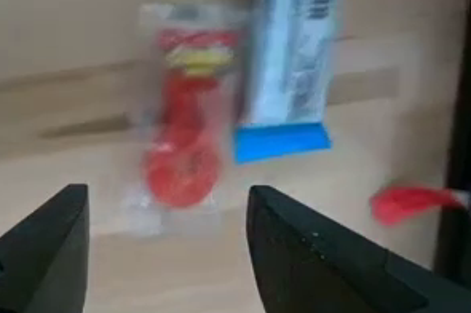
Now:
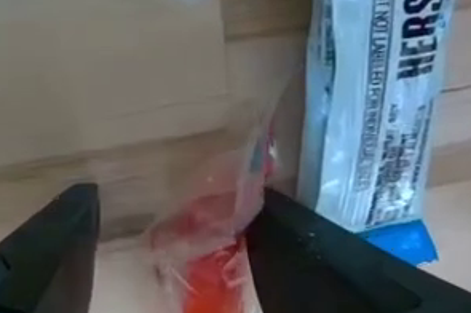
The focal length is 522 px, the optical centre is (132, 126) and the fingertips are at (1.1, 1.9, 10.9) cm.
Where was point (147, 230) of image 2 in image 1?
[134, 125]
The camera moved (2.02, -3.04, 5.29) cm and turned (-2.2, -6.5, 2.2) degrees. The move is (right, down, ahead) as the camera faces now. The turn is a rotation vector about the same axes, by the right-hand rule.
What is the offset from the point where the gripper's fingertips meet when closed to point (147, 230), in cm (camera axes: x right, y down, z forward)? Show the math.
Match in image 1: (134, 125)
Lens distortion: small
Corrected for the turn = (134, 125) rotated by (2.2, 6.5, -2.2) degrees = (193, 104)
Disparity in y = 104 - 230 = -126 px
Pixels from centre = 104 - 126 = -22 px
Depth = (focal length · move down - pixels from centre · move ahead) / disparity = (522 · (-3.04) - (-22) · 5.29) / (-126) = (-1586.88 - (-116.38)) / (-126) = -1470.5 / (-126) = 11.7 cm
Right of the camera = (x - centre x) · depth / focal length = (147 - 132) · 11.7 / 522 = 0.3 cm
Down from the camera = (y - centre y) · depth / focal length = (230 - 126) · 11.7 / 522 = 2.3 cm
Offset = (right, down, depth) - fingertips = (0.3, 2.3, 11.7) - (1.1, 1.9, 10.9) = (-0.8, 0.4, 0.8) cm
If I closed now, would that point be between the fingertips? maybe
